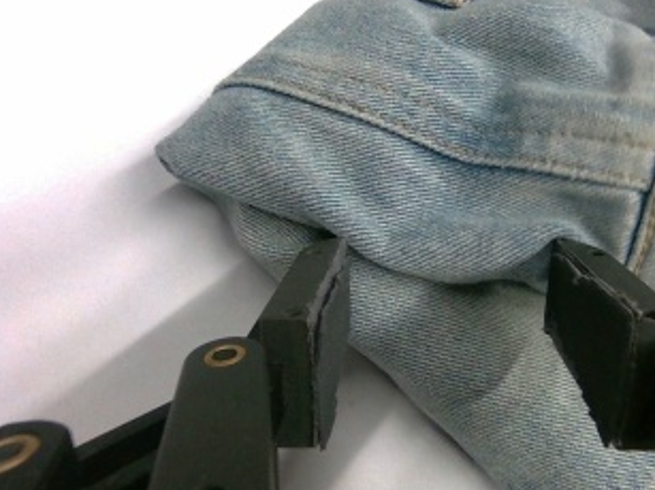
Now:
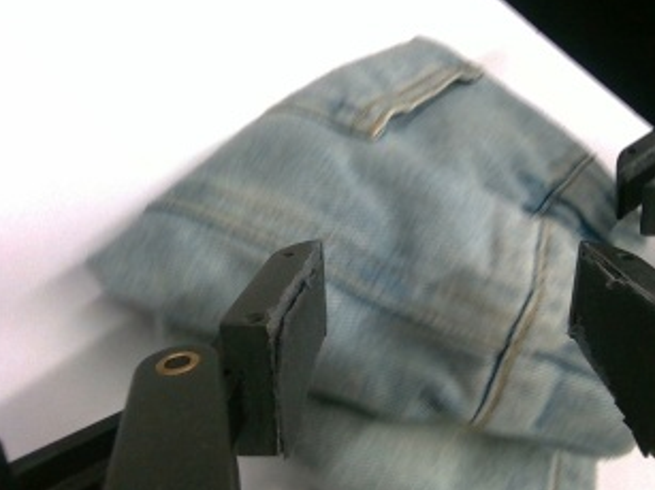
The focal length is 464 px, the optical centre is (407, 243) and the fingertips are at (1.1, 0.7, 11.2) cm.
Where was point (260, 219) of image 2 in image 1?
[340, 88]
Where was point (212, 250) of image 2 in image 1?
[291, 122]
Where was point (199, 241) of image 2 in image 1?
[276, 114]
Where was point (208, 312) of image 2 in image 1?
[288, 191]
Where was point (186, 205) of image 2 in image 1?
[257, 81]
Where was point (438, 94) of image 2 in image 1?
out of view
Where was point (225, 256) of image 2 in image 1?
[306, 128]
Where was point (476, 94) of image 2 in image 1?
out of view
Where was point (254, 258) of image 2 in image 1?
[339, 127]
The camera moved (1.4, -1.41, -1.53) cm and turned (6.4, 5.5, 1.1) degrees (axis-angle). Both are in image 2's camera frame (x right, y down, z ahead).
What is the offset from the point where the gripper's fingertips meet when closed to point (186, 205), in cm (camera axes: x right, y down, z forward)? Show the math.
Match in image 1: (257, 81)
Lens distortion: small
Corrected for the turn = (257, 81) rotated by (-6.4, -5.5, -1.1) degrees = (209, 136)
Parallax in y = 136 - 205 = -69 px
Pixels from centre = 136 - 243 = -107 px
Depth = (focal length * move down - pixels from centre * move ahead) / parallax = (464 * (-1.41) - (-107) * (-1.53)) / (-69) = (-654.24 - 163.71) / (-69) = -817.95 / (-69) = 11.9 cm
Right of the camera = (x - centre x) * depth / focal length = (186 - 407) * 11.9 / 464 = -5.7 cm
Down from the camera = (y - centre y) * depth / focal length = (205 - 243) * 11.9 / 464 = -1.0 cm
From the fingertips = (right, down, depth) - fingertips = (-5.7, -1.0, 11.9) - (1.1, 0.7, 11.2) = (-6.8, -1.7, 0.7) cm
Between the fingers? no
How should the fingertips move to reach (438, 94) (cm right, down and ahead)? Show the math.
Match in image 1: out of view, so can't triangulate
Estimated depth ≈ 19.8 cm
Right of the camera = (x - centre x) * depth / focal length = (438 - 407) * 19.8 / 464 = 1.3 cm
Down from the camera = (y - centre y) * depth / focal length = (94 - 243) * 19.8 / 464 = -6.4 cm
From the fingertips = (right, down, depth) - fingertips = (1.3, -6.4, 19.8) - (1.1, 0.7, 11.2) = (0.2, -7.1, 8.6) cm
Between the fingers? no
